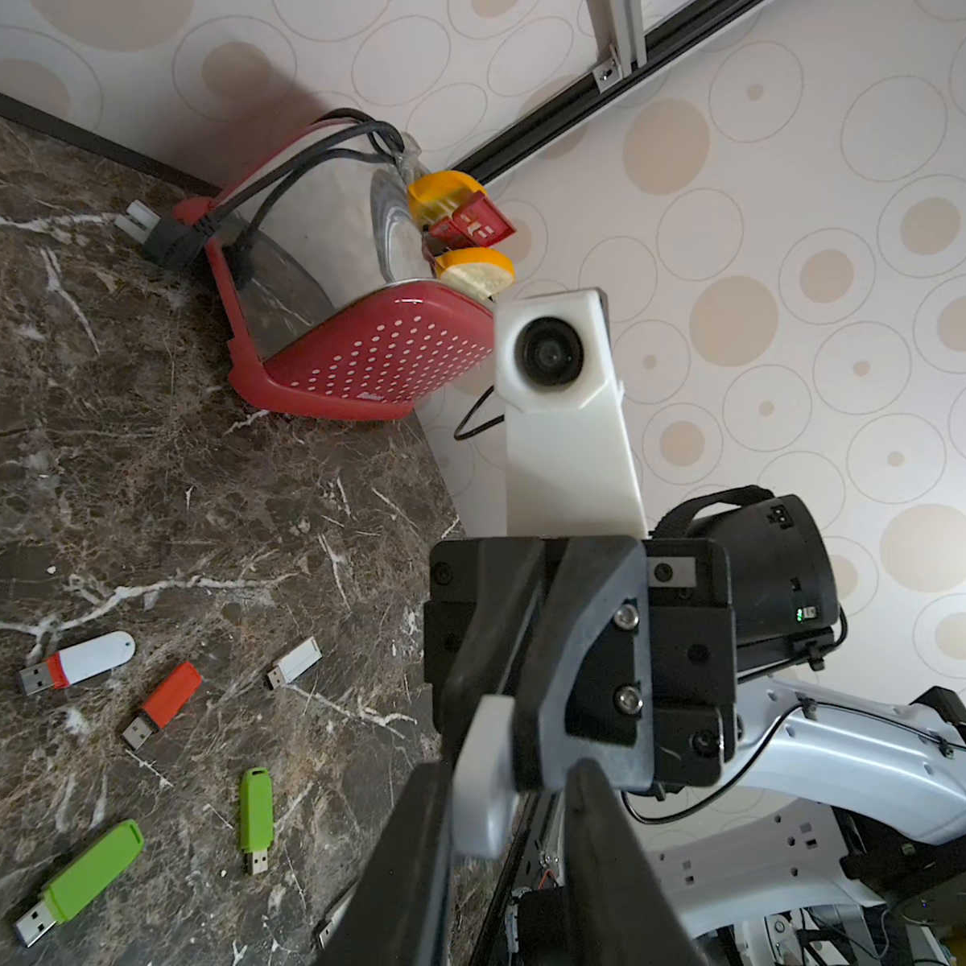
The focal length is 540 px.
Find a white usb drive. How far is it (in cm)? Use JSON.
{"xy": [484, 778], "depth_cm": 9.1}
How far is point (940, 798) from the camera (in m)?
0.321
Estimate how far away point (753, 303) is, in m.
0.685
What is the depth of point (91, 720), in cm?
28.7
